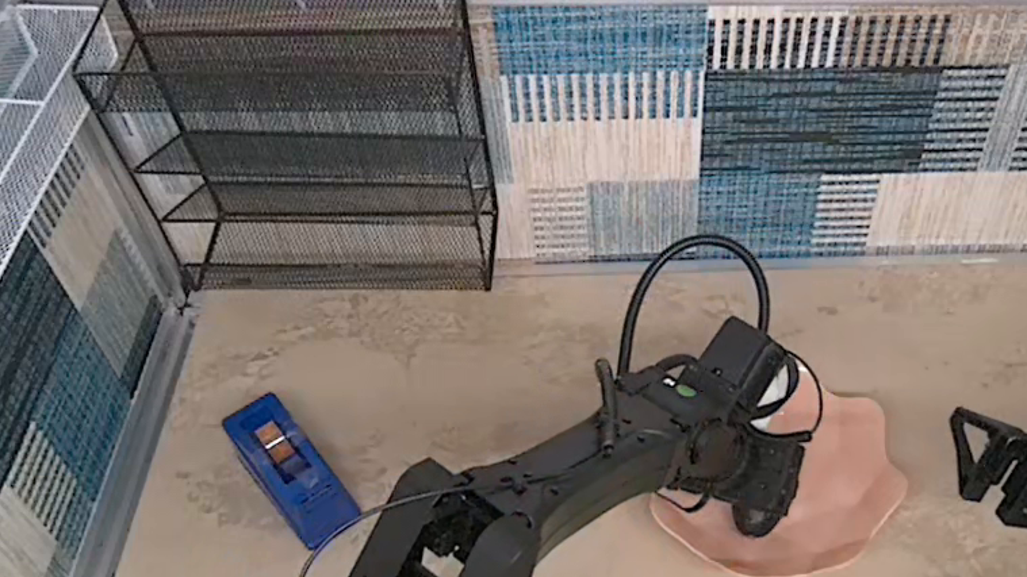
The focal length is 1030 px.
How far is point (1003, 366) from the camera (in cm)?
113.5
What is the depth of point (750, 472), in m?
0.882
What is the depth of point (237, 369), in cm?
114.7
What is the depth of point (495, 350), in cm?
115.1
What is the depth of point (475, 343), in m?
1.167
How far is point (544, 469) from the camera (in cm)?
63.4
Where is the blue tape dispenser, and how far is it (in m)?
(265, 437), 0.993 m
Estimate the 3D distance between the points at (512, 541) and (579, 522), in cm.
9.9
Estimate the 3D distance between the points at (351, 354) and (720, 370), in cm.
52.5
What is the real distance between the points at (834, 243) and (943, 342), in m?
0.188
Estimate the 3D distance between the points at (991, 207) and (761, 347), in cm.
55.3
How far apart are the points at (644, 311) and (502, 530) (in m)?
0.339
